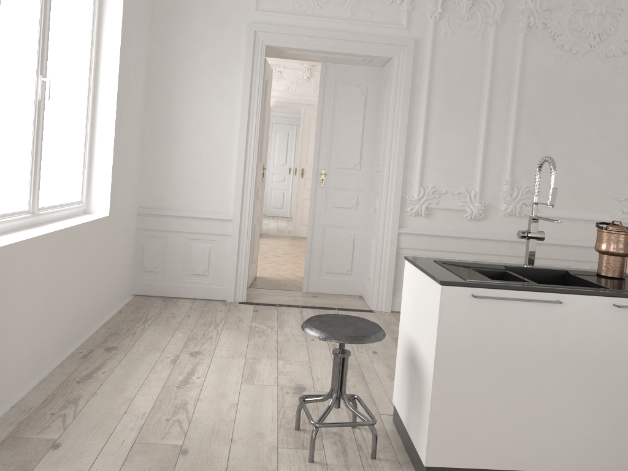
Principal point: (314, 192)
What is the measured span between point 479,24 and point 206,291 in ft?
11.8

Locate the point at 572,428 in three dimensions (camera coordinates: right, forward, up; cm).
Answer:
(110, 230, -100)

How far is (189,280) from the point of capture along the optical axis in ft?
16.6

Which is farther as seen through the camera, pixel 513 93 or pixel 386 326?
pixel 513 93

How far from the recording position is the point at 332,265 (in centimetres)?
573

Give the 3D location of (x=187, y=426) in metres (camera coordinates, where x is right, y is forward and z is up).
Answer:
(-0.62, 2.64, -1.14)

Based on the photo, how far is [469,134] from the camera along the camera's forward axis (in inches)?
205

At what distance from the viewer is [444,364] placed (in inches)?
88.5

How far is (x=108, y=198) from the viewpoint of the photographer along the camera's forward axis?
4.12 meters

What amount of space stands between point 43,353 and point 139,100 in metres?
2.38

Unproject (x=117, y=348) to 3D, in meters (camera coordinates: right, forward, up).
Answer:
(-1.31, 3.62, -1.05)

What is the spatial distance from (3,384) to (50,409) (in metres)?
0.26

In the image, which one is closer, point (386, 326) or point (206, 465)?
point (206, 465)

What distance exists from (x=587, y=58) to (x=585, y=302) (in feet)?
12.3

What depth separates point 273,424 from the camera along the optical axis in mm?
2734

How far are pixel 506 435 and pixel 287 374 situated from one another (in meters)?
1.50

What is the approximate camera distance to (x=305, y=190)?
1034 centimetres

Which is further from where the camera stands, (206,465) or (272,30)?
(272,30)

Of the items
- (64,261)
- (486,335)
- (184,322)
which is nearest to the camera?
(486,335)

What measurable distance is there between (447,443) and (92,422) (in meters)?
1.65

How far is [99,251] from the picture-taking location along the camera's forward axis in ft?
13.0

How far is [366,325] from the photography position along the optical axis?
102 inches

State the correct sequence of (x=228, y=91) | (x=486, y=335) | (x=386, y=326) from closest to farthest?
1. (x=486, y=335)
2. (x=386, y=326)
3. (x=228, y=91)
